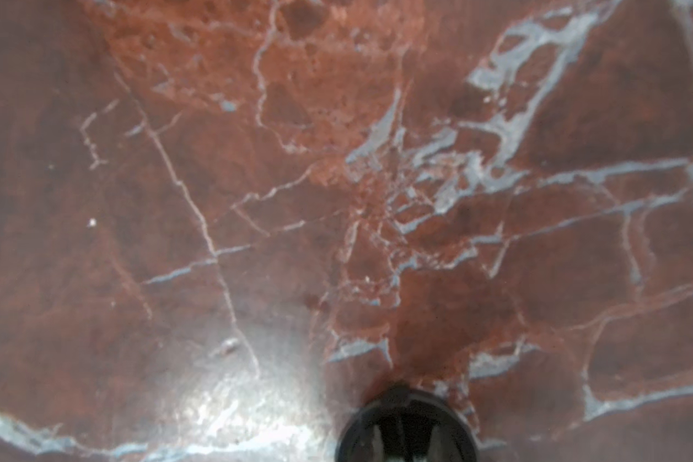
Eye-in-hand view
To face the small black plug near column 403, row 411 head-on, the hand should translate 0.0cm to the left and 0.8cm up.
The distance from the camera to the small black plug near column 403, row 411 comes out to 9.3cm.
